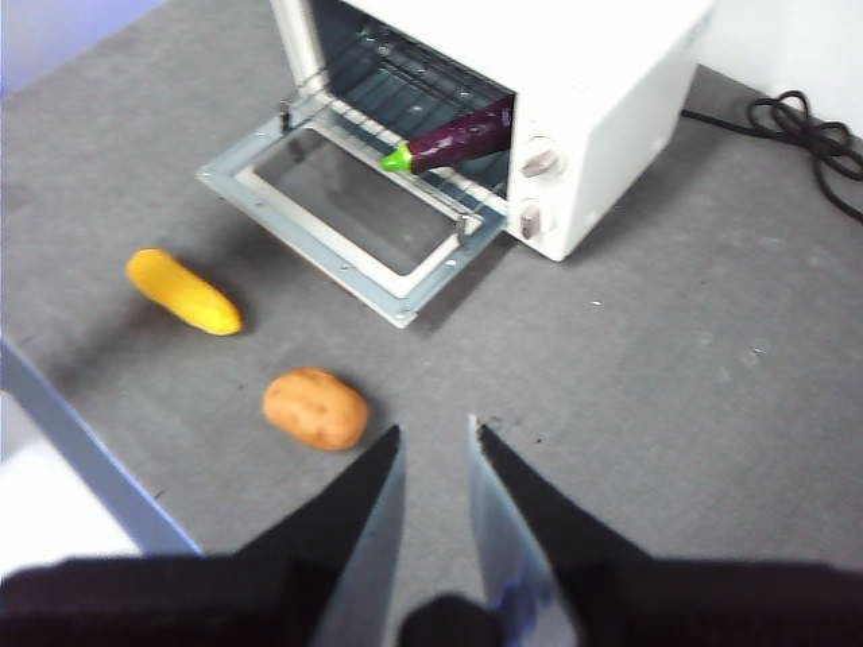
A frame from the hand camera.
In the real world, how long is the potato at (310, 403)? (in cm) Answer in JSON.
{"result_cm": 8.9}
Depth reading at the potato at (310, 403)? (in cm) Answer in JSON.
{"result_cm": 49.7}
Tell me the width of the yellow vegetable at (154, 270) in the real world. (in cm) Answer in JSON.
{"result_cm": 4.0}
Estimate depth: the yellow vegetable at (154, 270). (in cm) Answer in JSON.
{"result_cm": 58.5}
